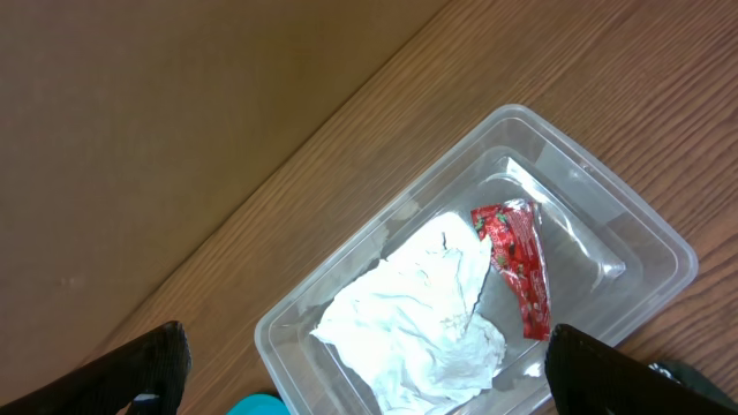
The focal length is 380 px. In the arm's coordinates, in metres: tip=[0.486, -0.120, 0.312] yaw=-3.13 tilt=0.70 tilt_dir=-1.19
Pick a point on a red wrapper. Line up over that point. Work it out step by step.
Red wrapper: pixel (509, 220)
Going straight down, the gripper lands at: (454, 303)
Error right in the picture ≈ 0.056 m
Error up in the picture ≈ 0.079 m
Picture right, in the arm's axes = (cos(yaw), sin(yaw)) = (cos(-3.13), sin(-3.13)) = (-1.000, -0.012)
Picture up, in the arm's axes = (-sin(yaw), cos(yaw)) = (0.012, -1.000)
Move = error right · picture right + error up · picture up = 0.056 · (-1.000, -0.012) + 0.079 · (0.012, -1.000) = (-0.055, -0.080) m
New position = tip + move = (0.486, -0.120) + (-0.055, -0.080) = (0.431, -0.200) m
Distance to move = √((-0.055)² + (-0.080)²) = 0.097 m
Already lined up (within 0.02 m)? 0.097 ≥ 0.02, so no
